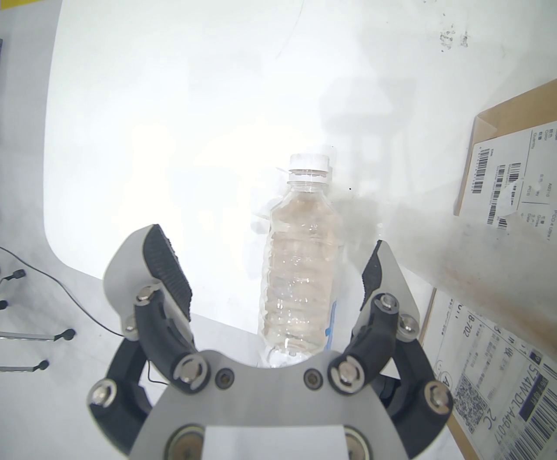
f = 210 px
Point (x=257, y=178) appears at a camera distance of 19.8 cm.
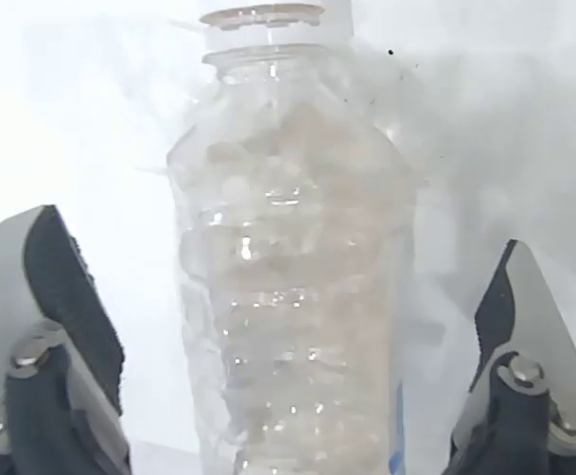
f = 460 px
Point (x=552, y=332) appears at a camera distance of 9.6 cm.
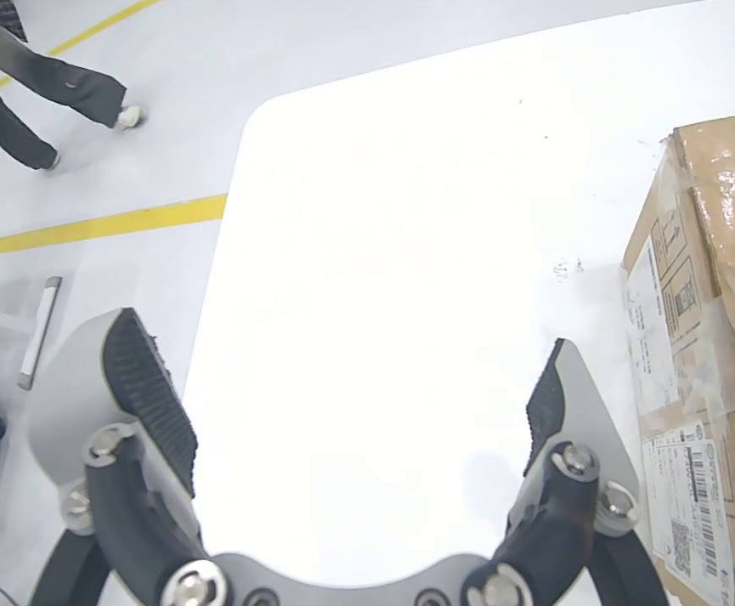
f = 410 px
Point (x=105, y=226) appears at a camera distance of 164.7 cm.
